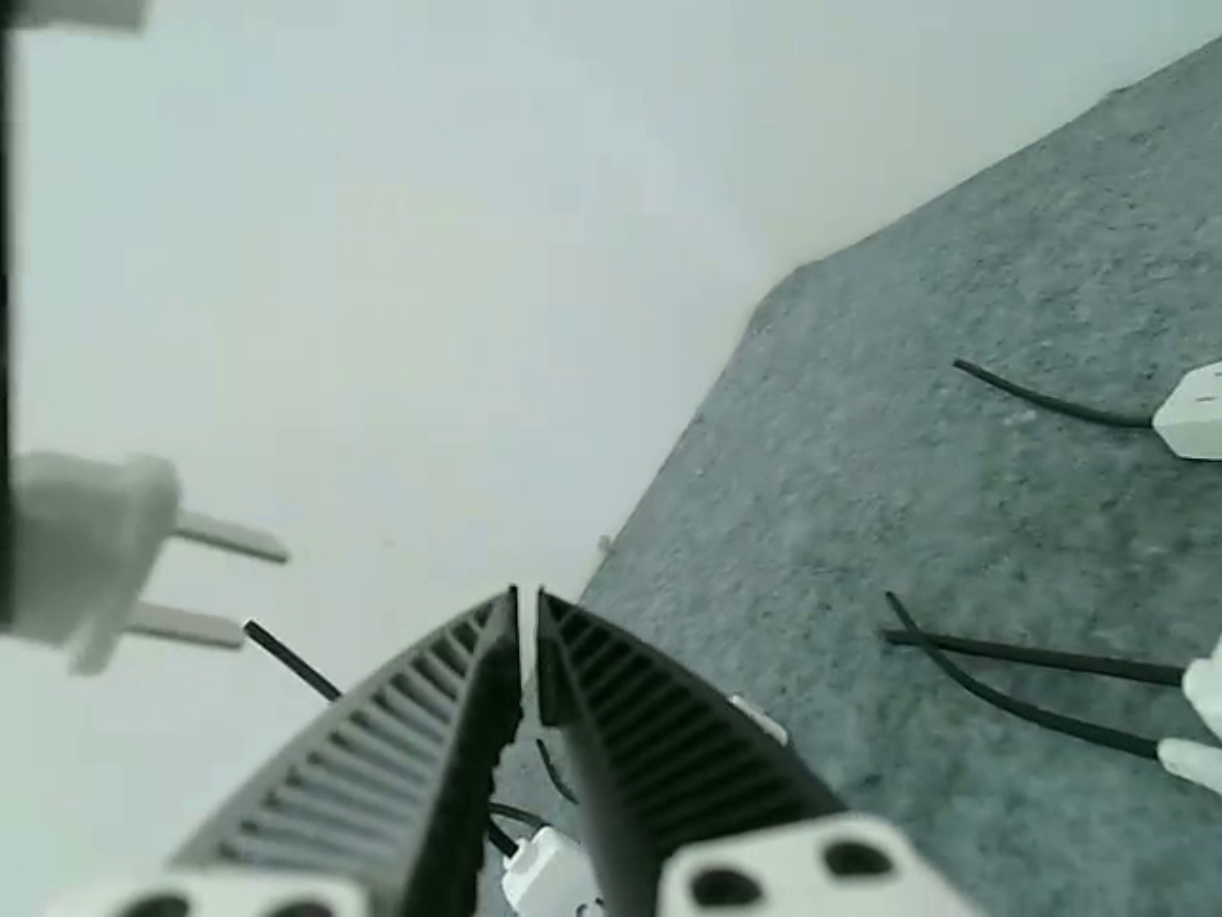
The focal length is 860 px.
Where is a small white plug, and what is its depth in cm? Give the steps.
Location: (1190, 415)
Endpoints: (1187, 373), (1187, 457)
Span in the image = 457 − 373 = 84 px
Physical span ≈ 2.9 cm
Depth = focal length × physical span / span in the image = 860 × 2.9 / 84 = 29.7 cm
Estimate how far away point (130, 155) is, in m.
0.510
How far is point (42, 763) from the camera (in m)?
0.418
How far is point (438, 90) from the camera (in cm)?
63.8
